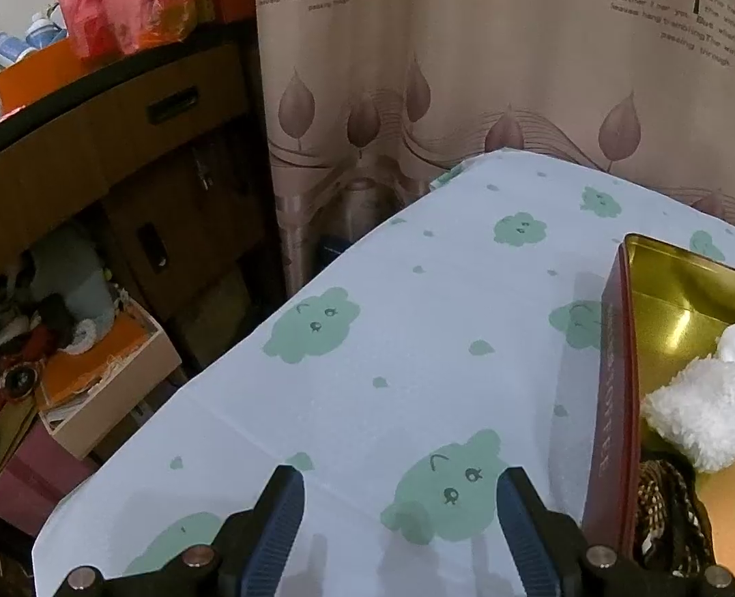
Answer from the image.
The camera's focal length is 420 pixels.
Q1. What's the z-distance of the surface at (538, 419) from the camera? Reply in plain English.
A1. Somewhere near 19.1 cm.

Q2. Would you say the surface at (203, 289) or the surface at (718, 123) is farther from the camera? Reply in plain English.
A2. The surface at (203, 289), it's more distant.

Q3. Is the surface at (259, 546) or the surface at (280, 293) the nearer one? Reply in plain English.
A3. It looks like the surface at (259, 546) is nearer.

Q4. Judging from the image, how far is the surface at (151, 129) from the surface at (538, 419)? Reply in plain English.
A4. Estimated: 62.5 cm.

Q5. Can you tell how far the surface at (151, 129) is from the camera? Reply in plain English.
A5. Approximately 53.5 cm.

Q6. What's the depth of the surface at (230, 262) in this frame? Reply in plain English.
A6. 80.8 cm from the camera.

